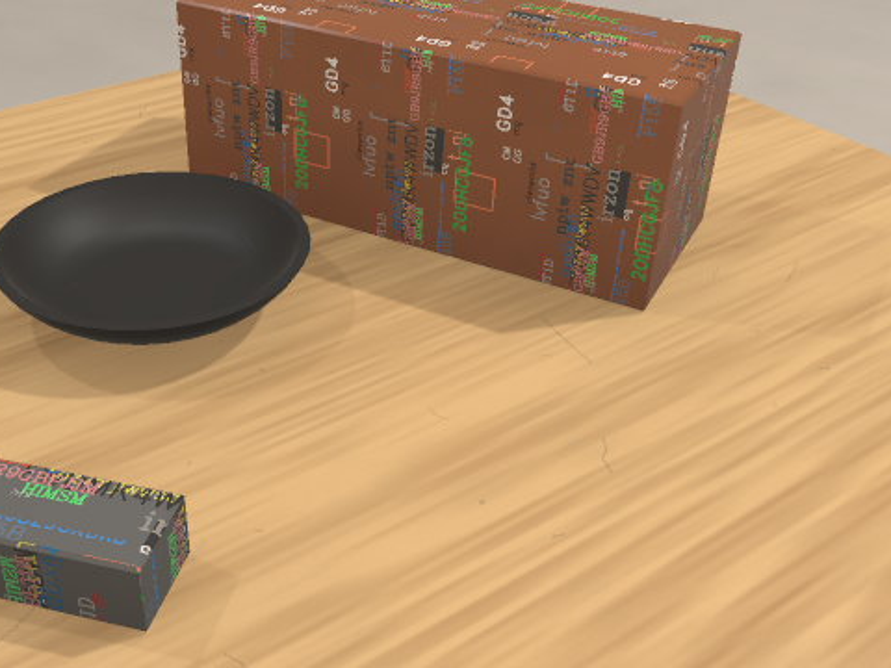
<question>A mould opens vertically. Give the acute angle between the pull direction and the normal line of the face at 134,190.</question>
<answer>56°</answer>
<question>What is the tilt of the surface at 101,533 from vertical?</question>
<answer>90°</answer>
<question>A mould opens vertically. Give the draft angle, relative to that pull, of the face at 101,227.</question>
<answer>51°</answer>
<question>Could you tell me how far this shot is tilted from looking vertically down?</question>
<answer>56°</answer>
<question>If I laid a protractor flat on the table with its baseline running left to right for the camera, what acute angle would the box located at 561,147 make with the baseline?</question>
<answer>25°</answer>
